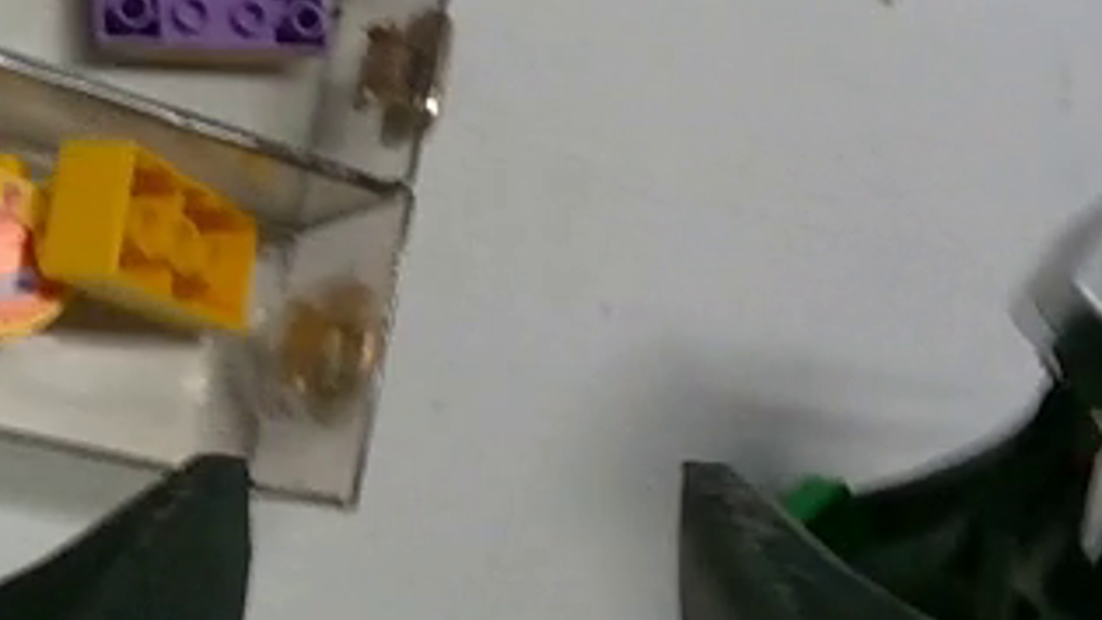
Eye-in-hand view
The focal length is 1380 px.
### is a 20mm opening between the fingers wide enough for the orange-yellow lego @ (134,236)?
no

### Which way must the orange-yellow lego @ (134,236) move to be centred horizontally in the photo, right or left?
right

